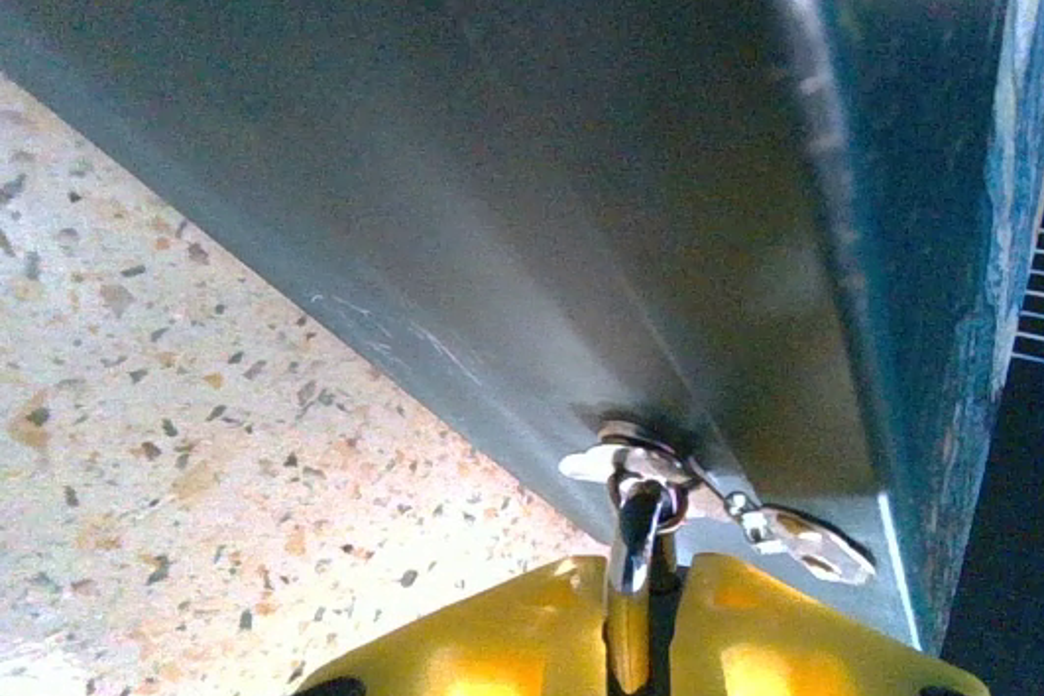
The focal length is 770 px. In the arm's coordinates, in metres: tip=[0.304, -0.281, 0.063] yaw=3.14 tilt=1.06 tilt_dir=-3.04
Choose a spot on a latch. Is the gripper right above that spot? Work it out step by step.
Latch: pixel (634, 464)
Spot straight below the gripper: (351, 480)
Error right in the image ≈ 0.002 m
Error up in the image ≈ 0.018 m
Image right, in the arm's axes = (cos(yaw), sin(yaw)) = (cos(3.14), sin(3.14)) = (-1.000, 0.002)
Image up, in the arm's axes = (-sin(yaw), cos(yaw)) = (-0.002, -1.000)
Move = error right * image right + error up * image up = 0.002 * (-1.000, 0.002) + 0.018 * (-0.002, -1.000) = (-0.002, -0.018) m
Target = tip + move = (0.304, -0.281) + (-0.002, -0.018) = (0.302, -0.299) m
Distance to move = sqrt((-0.002)^2 + (-0.018)^2) = 0.018 m
Lined up (within 0.02 m)? 0.018 < 0.02, so yes
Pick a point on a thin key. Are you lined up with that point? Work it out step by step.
Thin key: pixel (626, 592)
Spot straight below the gripper: (351, 480)
Error right in the image ≈ -0.010 m (as if seen from straight overhead; perspective puts the point's pixel right of the landing spot)
Error up in the image ≈ 0.011 m (as if seen from straight overhead; perspective puts the point's pixel below the landing spot)
Image right, in the arm's axes = (cos(yaw), sin(yaw)) = (cos(3.14), sin(3.14)) = (-1.000, 0.002)
Image up, in the arm's axes = (-sin(yaw), cos(yaw)) = (-0.002, -1.000)
Move = error right * image right + error up * image up = -0.010 * (-1.000, 0.002) + 0.011 * (-0.002, -1.000) = (0.010, -0.011) m
Target = tip + move = (0.304, -0.281) + (0.010, -0.011) = (0.314, -0.292) m
Distance to move = sqrt(0.010^2 + (-0.011)^2) = 0.015 m
Lined up (within 0.02 m)? 0.015 < 0.02, so yes
